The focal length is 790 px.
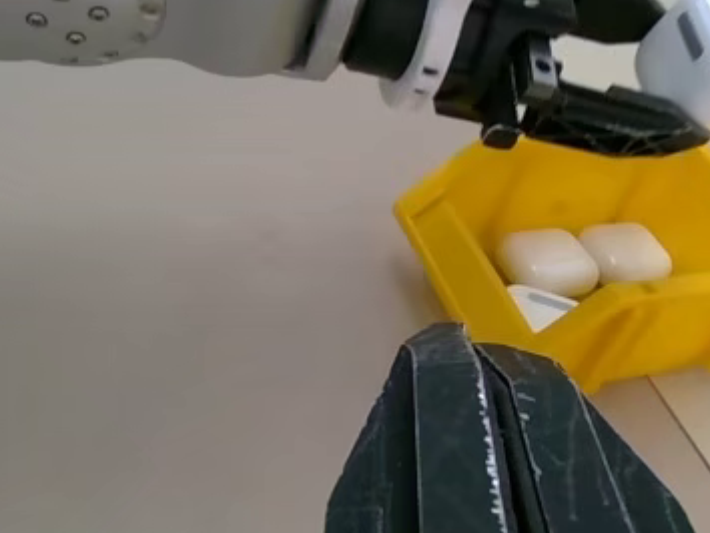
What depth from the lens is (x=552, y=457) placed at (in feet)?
0.216

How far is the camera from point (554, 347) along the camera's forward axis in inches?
12.34

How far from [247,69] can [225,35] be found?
0.61 inches

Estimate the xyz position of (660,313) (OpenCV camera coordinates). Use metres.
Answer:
(0.129, 0.020, 0.326)

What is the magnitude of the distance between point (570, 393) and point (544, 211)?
0.357 m

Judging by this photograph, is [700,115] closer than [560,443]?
No

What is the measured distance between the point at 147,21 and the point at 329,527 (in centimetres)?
20.8

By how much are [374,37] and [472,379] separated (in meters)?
0.205

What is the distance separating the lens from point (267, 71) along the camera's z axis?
0.266 meters

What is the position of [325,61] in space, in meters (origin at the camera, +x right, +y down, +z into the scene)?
(-0.009, -0.067, 0.266)

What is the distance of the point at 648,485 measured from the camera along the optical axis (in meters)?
0.064

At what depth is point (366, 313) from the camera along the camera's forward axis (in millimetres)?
370

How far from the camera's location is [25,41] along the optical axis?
9.44 inches

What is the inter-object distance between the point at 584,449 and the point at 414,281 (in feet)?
1.073

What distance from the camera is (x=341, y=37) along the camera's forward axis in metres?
0.258

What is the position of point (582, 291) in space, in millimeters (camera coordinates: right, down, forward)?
(119, 13, 407)

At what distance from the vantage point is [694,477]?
335 millimetres

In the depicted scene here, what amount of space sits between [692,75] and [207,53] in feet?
0.571

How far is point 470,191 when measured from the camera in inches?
15.25
